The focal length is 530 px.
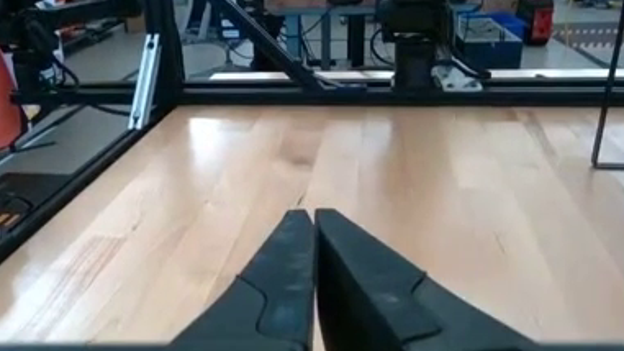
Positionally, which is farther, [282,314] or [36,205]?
[36,205]

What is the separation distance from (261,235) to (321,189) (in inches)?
3.92

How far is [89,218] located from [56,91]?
1.490 ft

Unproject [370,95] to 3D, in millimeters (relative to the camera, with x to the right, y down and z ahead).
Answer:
(80, -111, 758)

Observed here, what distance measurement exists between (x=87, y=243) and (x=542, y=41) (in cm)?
433.3

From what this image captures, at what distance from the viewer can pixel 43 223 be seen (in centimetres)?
48.2

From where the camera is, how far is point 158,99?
2.591 feet

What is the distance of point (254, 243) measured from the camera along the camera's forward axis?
0.44 metres

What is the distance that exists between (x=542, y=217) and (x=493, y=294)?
124 millimetres

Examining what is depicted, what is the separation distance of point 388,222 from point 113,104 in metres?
0.51

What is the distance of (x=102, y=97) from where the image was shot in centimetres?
79.7

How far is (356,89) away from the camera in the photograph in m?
0.76

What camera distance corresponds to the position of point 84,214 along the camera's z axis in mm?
492

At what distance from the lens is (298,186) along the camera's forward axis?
0.54m

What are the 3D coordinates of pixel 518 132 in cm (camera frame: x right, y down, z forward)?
(24.0, -5.2, 65.8)

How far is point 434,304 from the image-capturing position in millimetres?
71

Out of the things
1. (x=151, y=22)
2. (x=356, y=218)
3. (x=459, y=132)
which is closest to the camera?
(x=356, y=218)

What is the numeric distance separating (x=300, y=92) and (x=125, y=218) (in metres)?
0.37

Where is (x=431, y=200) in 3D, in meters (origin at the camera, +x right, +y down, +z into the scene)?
(0.107, 0.023, 0.506)

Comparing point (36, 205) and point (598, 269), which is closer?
point (598, 269)

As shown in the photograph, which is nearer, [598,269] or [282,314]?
[282,314]

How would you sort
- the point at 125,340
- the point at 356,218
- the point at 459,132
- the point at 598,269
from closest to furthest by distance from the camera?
the point at 125,340 < the point at 598,269 < the point at 356,218 < the point at 459,132

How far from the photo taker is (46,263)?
0.42 metres
